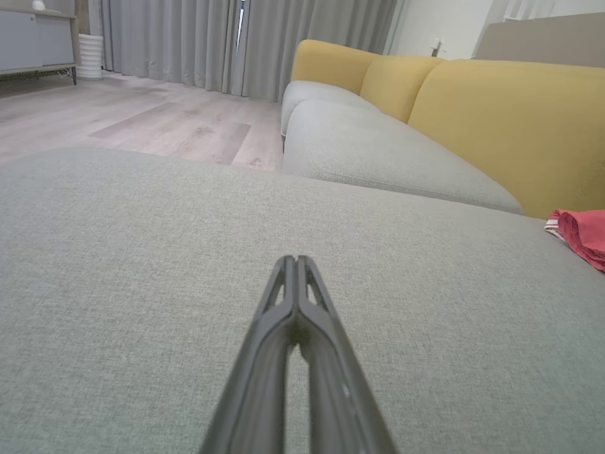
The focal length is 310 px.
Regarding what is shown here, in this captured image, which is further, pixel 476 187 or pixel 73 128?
pixel 73 128

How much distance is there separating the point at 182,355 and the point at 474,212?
462mm

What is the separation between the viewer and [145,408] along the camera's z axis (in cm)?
14.9

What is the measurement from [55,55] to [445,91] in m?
2.608

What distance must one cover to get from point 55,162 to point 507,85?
1180 millimetres

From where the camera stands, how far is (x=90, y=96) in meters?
2.184

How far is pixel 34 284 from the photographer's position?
19.5cm

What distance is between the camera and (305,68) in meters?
2.615

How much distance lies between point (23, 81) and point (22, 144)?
147.7 centimetres

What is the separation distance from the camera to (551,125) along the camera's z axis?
0.773 meters

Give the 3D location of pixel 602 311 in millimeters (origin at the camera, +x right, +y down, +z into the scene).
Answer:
(299, 84, 297)

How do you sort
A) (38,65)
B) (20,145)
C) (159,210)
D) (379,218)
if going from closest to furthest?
(159,210), (379,218), (20,145), (38,65)

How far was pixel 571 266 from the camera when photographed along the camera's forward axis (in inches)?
14.60

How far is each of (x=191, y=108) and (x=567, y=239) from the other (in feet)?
8.448

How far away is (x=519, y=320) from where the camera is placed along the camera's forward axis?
0.260m

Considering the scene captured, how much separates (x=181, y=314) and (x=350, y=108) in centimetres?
129.9

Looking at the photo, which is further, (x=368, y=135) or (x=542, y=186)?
(x=368, y=135)

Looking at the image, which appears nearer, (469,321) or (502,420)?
(502,420)

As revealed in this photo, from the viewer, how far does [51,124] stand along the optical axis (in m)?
1.543

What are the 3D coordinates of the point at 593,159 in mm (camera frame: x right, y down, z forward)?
(633, -148, 664)

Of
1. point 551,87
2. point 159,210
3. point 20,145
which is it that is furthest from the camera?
point 20,145

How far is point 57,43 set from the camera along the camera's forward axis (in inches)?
83.82

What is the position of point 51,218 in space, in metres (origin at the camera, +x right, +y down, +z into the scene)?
(-0.221, -0.008, 0.259)
